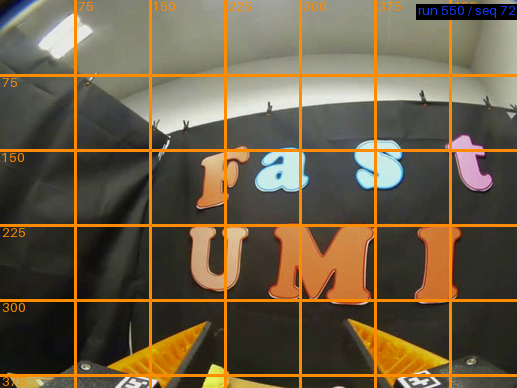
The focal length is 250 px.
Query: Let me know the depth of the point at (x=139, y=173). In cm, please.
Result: 128.1 cm
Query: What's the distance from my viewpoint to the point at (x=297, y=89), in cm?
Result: 189.9 cm
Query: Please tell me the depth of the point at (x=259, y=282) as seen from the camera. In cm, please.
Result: 85.9 cm
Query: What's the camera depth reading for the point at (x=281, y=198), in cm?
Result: 99.1 cm
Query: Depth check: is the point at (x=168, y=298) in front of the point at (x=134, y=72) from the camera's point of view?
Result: yes
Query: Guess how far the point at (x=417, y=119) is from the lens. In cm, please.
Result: 92.8 cm
